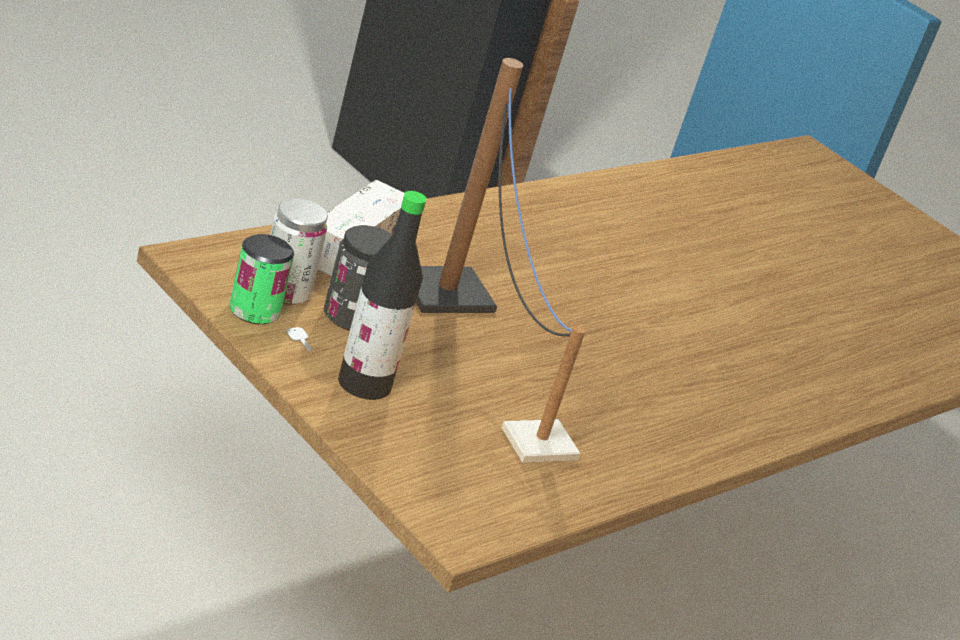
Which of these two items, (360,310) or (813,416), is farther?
(813,416)

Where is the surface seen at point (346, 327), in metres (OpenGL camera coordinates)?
(-0.192, -0.011, -2.442)

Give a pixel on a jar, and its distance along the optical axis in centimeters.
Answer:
(304,242), 240.6 centimeters

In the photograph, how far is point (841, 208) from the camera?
3238 millimetres

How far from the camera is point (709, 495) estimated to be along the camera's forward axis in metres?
2.379

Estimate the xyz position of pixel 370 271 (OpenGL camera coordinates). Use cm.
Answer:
(-14.4, 6.4, -223.6)

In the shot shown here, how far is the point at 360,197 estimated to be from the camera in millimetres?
2646

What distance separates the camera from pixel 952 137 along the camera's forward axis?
537.0cm

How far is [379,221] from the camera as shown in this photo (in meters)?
2.598

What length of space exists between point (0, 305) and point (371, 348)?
1.314 metres

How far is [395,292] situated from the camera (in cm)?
222.9

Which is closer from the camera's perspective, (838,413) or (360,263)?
(360,263)

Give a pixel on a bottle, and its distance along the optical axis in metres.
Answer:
(385, 308), 2.242 metres

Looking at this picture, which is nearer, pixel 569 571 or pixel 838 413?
pixel 838 413

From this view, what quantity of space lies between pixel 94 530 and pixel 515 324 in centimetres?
83.0

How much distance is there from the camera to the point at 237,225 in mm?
3804

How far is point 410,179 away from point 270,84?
64.3 cm

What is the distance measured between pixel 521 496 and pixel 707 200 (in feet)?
3.480

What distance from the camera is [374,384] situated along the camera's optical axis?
2.308m
